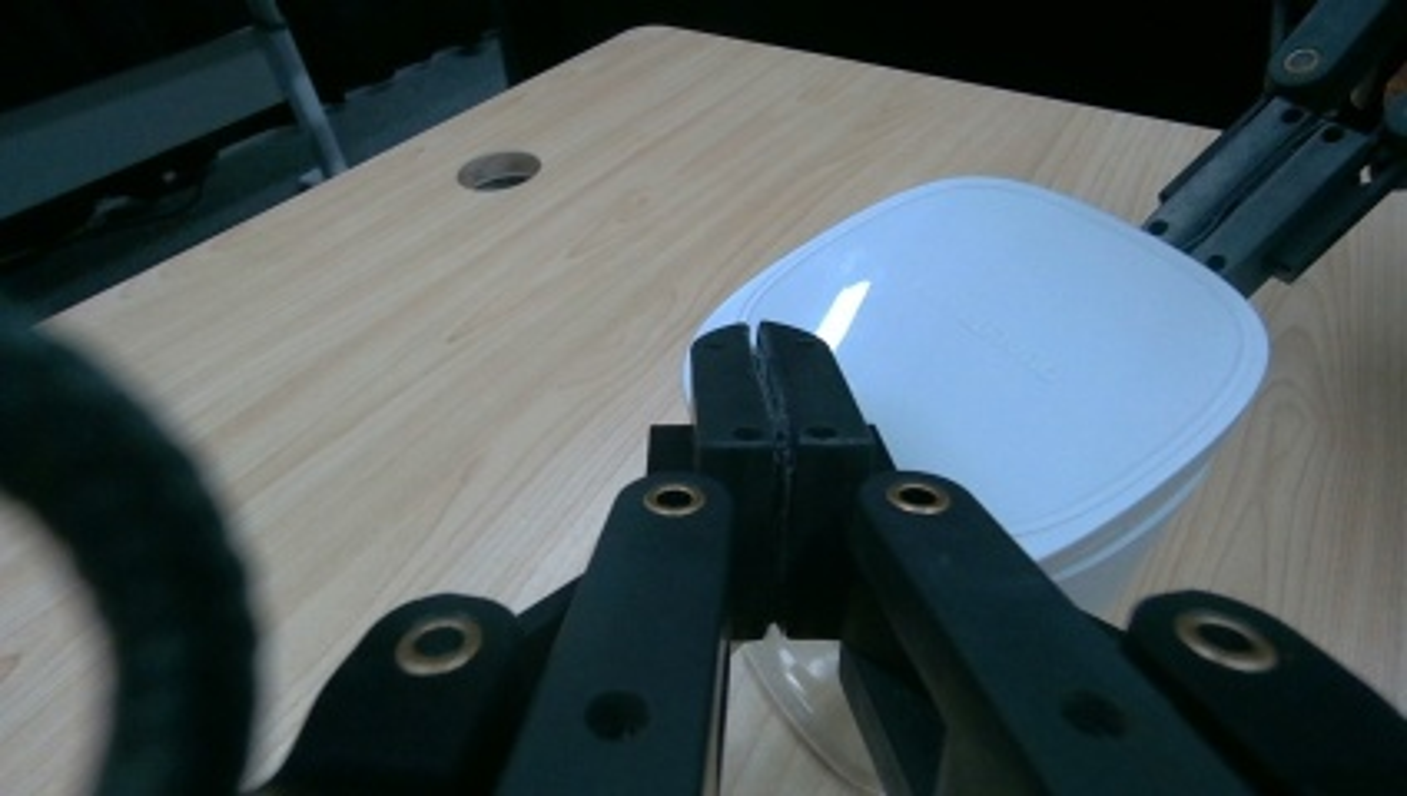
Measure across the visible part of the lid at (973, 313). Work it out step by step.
Physical span ≈ 7.1 cm
Edge pixels: (842, 225), (1194, 462)
Span in pixels = sqrt((1194 - 842)^2 + (462 - 225)^2) = 424 px
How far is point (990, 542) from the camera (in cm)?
6.8
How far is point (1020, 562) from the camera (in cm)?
6.5
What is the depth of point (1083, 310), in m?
0.110
